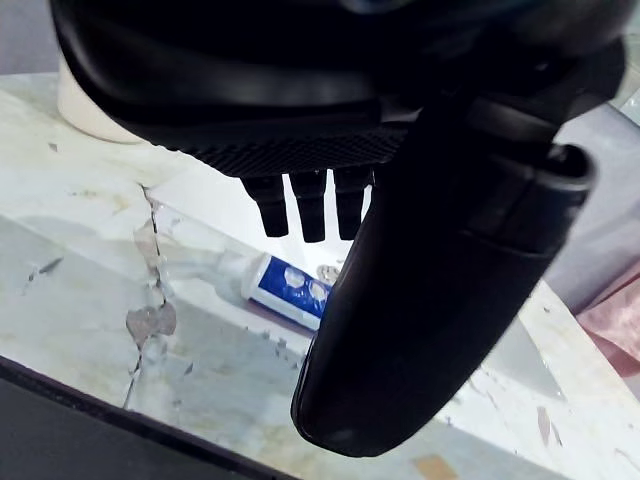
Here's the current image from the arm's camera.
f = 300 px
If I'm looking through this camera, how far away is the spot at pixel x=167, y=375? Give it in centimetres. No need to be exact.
19 centimetres

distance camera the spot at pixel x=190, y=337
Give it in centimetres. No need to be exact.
19 centimetres

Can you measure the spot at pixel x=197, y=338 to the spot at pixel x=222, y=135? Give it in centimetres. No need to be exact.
16 centimetres

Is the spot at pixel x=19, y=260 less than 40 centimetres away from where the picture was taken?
Yes

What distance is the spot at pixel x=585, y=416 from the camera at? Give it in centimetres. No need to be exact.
38 centimetres

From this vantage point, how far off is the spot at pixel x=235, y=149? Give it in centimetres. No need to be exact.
8 centimetres

